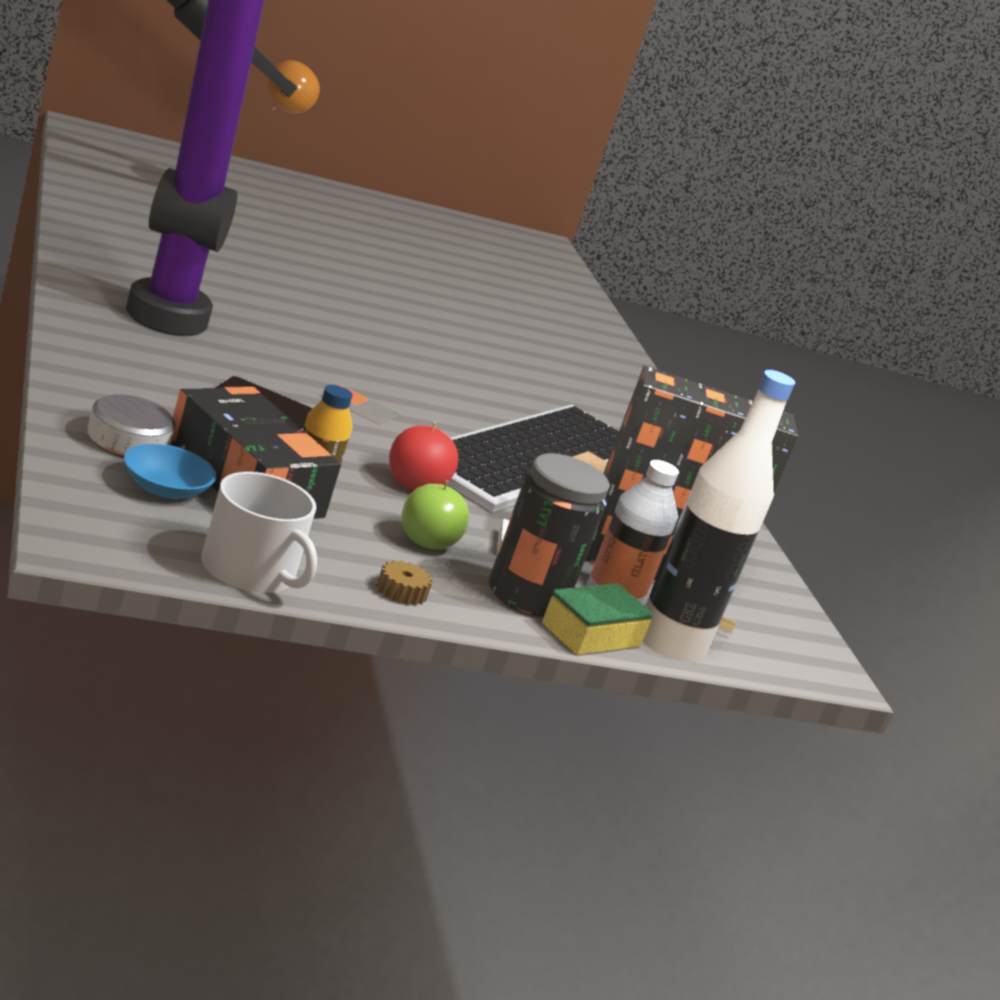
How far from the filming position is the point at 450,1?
2.76 m

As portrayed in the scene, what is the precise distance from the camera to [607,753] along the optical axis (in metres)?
2.91

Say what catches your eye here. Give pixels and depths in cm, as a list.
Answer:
- card (370, 409): 205.8 cm
- gear (404, 583): 165.7 cm

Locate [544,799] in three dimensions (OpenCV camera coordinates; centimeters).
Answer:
(7.0, 47.1, 273.2)

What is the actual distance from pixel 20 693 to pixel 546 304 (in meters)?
0.97

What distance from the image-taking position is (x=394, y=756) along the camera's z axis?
8.885 ft

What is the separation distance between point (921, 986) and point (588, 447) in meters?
1.06

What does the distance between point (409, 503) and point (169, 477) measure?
9.50 inches

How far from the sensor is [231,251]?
7.876 ft

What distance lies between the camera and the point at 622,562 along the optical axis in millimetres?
1775

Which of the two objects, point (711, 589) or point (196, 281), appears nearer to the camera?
point (711, 589)

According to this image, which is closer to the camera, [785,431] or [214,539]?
[214,539]

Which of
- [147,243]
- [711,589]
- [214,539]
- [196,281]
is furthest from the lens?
[147,243]

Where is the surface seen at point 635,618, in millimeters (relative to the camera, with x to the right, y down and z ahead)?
(133, 116, 1705)

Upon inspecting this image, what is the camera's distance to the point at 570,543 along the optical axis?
1.69 metres

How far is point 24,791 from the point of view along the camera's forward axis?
2358mm

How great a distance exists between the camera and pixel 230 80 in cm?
192.8

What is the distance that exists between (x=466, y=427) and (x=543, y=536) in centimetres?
44.5
